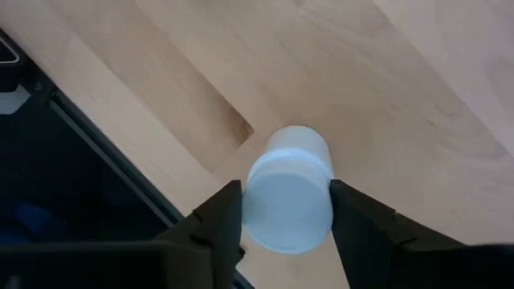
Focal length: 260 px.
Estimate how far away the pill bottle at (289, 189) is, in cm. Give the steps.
Real size: about 3.1 cm
Endpoints: (246, 188), (329, 190)
Size in the image = sqrt((329 - 246)^2 + (190 - 188)^2) = 83 px
Depth = focal length * real size / size in the image = 260 * 3.1 / 83 = 9.7 cm
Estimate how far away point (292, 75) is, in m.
0.151
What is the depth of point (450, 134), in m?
0.141
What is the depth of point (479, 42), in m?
0.125
